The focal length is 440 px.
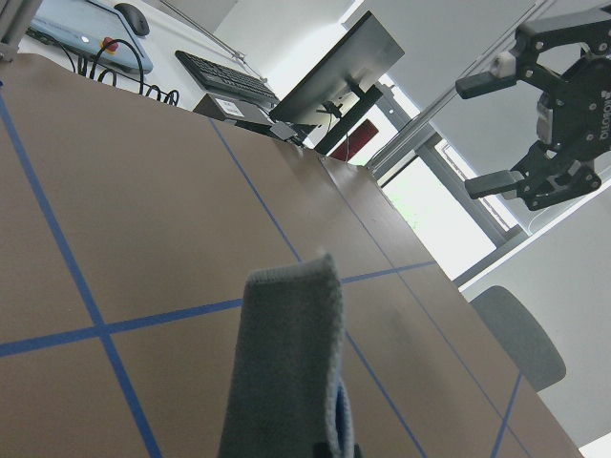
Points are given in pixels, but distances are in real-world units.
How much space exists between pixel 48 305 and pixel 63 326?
0.022m

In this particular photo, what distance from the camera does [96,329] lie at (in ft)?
1.286

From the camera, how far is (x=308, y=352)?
0.600ft

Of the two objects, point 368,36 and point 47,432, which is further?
point 368,36

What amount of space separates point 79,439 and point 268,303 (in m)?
0.226

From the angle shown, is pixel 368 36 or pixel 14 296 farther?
pixel 368 36

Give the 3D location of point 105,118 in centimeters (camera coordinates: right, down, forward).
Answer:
(-27.8, -15.6, 61.4)

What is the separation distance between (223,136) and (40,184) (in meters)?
0.448

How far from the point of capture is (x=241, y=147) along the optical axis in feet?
2.913

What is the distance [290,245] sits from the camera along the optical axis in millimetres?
769

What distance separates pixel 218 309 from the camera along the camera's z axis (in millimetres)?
524

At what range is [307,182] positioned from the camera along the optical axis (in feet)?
3.401

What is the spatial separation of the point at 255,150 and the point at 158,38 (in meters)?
0.560

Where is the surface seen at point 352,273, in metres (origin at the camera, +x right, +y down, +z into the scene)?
(0.093, 0.083, 0.878)

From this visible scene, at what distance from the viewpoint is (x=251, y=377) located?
0.192 m

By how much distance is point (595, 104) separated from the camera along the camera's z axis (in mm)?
325

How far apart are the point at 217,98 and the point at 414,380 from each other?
0.769m

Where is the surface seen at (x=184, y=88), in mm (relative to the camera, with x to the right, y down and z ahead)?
(-310, -367, 1137)

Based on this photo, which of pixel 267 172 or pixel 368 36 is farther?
pixel 368 36

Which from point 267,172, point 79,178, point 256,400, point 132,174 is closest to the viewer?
point 256,400

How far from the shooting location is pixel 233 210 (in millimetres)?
704

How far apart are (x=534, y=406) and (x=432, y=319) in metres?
0.413

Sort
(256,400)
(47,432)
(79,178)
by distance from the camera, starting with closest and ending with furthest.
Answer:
(256,400), (47,432), (79,178)
